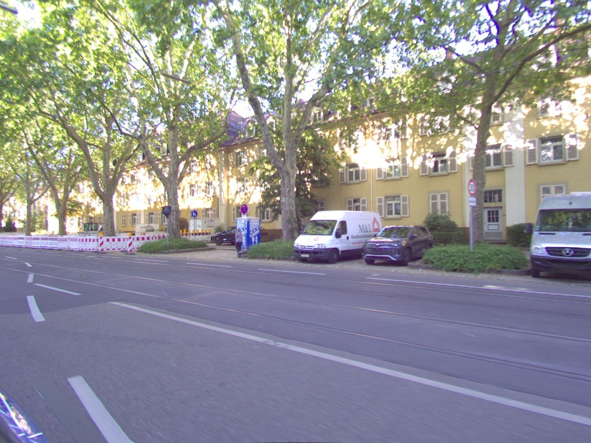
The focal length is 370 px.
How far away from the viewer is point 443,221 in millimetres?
23578

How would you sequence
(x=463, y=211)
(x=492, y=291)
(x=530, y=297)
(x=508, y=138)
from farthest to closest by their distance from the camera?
(x=463, y=211) → (x=508, y=138) → (x=492, y=291) → (x=530, y=297)

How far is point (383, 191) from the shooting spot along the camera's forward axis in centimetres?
2892

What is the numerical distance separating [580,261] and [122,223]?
181ft

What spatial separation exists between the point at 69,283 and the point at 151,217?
4093 centimetres

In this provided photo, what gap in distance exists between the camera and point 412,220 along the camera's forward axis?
90.1ft

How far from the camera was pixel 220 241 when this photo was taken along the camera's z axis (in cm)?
3143

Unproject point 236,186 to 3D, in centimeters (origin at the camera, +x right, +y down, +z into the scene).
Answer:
(-637, -360, 3959)

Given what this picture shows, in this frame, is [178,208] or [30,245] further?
[30,245]

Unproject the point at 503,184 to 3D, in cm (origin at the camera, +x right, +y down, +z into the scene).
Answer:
(1338, -233, 2367)

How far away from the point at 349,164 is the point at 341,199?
291 centimetres

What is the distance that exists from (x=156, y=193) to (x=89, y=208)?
20.0m

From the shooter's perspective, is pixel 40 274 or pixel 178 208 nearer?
pixel 40 274

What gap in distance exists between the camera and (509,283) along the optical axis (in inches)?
422

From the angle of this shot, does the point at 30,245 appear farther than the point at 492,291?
Yes

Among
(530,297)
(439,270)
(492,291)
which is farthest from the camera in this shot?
(439,270)

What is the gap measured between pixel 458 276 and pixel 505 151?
15117 millimetres

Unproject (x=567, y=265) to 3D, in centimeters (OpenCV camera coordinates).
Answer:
(758, 120, 1025)

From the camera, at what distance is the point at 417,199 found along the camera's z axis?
89.4 feet

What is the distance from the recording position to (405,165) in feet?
91.3

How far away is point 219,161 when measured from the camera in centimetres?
4052

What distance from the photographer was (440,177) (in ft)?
85.9

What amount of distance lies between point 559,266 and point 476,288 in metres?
2.93
